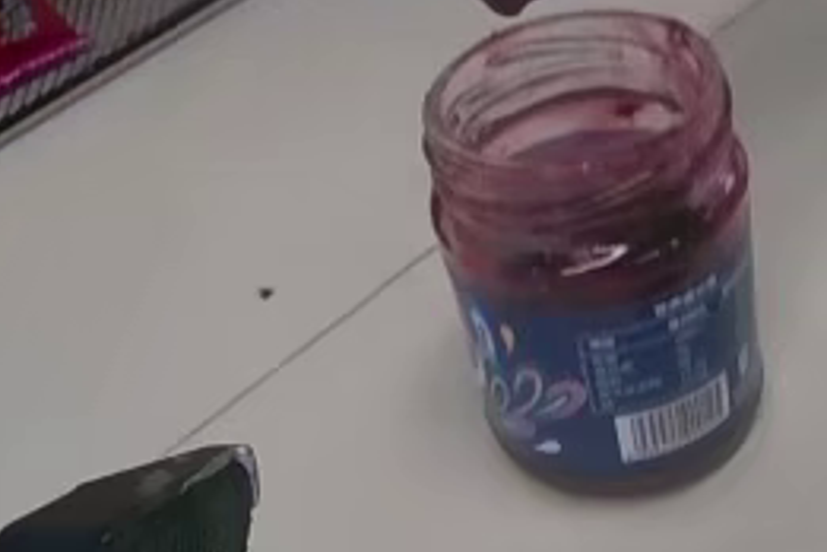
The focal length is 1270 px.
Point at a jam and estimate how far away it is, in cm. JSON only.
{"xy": [663, 391], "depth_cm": 23.4}
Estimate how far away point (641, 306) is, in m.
0.22
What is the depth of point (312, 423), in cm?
28.6
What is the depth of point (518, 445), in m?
0.25
